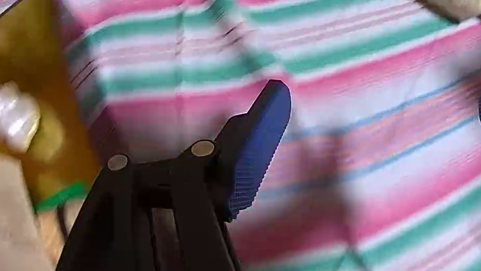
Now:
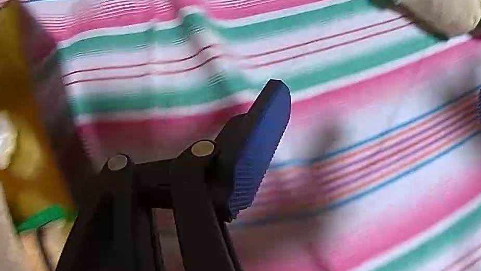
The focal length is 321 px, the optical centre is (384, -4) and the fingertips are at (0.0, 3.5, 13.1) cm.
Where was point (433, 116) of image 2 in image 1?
[447, 92]
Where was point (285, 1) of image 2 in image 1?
out of view
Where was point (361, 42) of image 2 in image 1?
[378, 25]
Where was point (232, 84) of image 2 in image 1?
[260, 62]
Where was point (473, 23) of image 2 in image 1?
out of view
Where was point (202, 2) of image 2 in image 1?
out of view
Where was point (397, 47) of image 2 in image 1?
[411, 29]
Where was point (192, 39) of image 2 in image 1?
[221, 21]
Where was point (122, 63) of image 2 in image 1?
[152, 45]
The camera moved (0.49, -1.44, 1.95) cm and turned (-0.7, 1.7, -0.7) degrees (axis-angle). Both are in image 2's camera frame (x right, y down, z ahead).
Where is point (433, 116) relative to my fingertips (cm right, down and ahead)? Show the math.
Same point in image 1: (447, 92)
Lens distortion: too large to triangulate
Estimated depth ≈ 21.1 cm
Right of the camera ≈ 3.5 cm
Down from the camera ≈ 8.3 cm
From the fingertips = (right, down, depth) - fingertips = (3.5, 8.3, 21.1) - (0.0, 3.5, 13.1) = (3.5, 4.8, 8.0) cm
Would closing now pinch that exact spot? no
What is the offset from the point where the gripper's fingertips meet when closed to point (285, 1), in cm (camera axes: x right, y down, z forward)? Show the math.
Same point in image 1: out of view, so can't triangulate
Estimated depth ≈ 23.3 cm
Right of the camera ≈ -7.4 cm
Down from the camera ≈ 0.4 cm
From the fingertips = (right, down, depth) - fingertips = (-7.4, 0.4, 23.3) - (0.0, 3.5, 13.1) = (-7.4, -3.1, 10.2) cm
Would closing now pinch that exact spot? no
